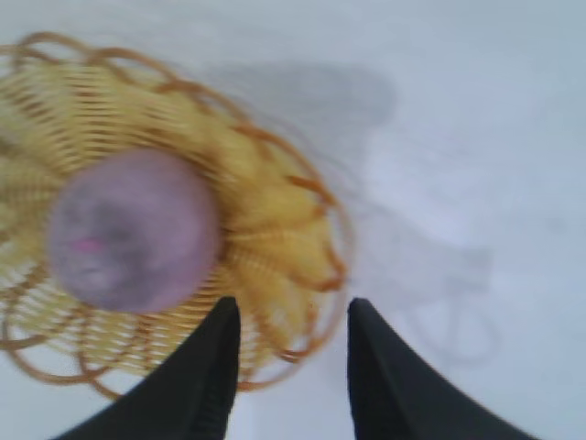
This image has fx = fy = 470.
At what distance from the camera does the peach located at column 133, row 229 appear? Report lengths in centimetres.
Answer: 16.2
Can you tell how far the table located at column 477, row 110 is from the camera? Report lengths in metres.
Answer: 0.209
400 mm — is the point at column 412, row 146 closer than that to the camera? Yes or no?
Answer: yes
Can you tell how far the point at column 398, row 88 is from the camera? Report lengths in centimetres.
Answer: 20.8
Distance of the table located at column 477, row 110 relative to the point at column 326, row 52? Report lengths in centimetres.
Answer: 7.1
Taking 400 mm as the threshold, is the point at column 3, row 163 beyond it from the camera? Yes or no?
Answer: no
